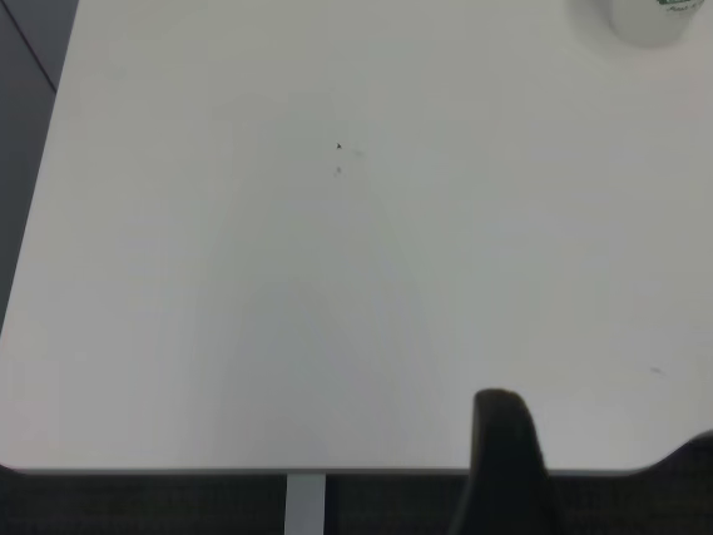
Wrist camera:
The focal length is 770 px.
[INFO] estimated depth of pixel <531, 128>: 57.1 centimeters.
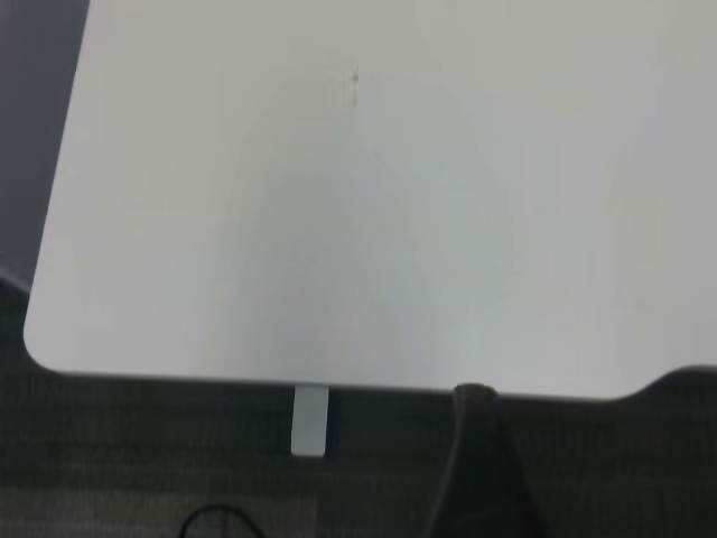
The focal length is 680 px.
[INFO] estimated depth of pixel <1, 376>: 137.6 centimeters.
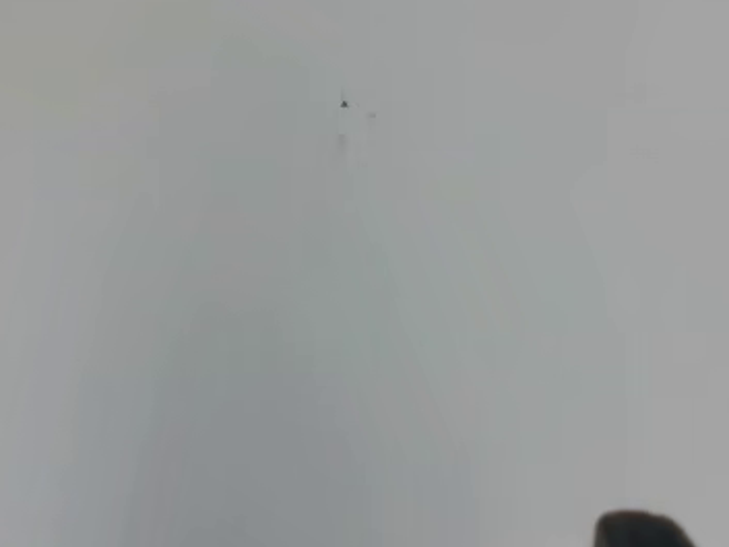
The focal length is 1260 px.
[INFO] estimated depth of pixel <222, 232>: 54.7 centimeters.
